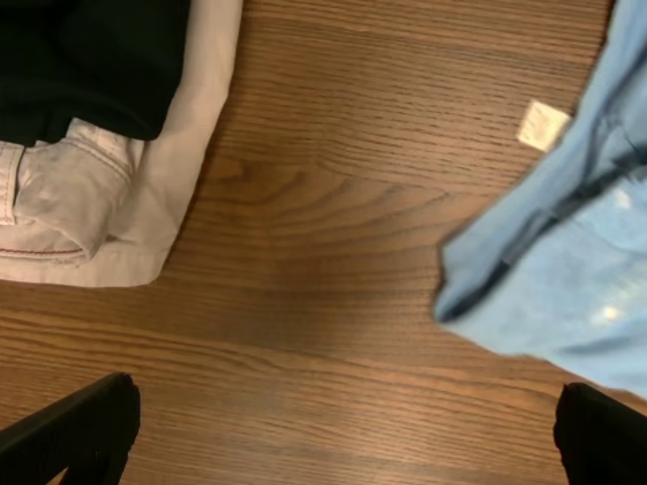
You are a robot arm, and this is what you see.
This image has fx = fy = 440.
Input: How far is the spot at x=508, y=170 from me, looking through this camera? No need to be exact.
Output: around 27 cm
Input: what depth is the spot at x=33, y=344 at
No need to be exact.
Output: around 32 cm
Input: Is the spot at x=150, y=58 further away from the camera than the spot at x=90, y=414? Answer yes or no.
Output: yes
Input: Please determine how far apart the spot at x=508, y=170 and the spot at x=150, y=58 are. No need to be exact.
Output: around 21 cm
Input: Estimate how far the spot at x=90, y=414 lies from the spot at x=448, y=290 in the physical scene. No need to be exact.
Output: around 24 cm
